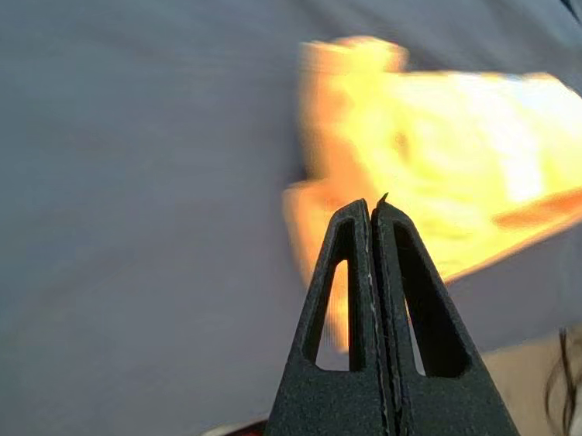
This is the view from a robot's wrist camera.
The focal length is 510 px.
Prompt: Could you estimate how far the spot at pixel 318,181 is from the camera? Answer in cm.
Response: 32.3 centimeters

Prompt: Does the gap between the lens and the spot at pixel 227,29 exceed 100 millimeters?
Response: yes

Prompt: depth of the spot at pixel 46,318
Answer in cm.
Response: 26.8 centimeters

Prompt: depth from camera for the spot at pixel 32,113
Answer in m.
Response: 0.273 meters

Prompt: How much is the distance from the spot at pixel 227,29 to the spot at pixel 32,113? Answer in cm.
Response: 12.4 centimeters

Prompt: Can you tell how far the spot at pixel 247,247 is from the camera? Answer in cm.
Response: 31.5 centimeters

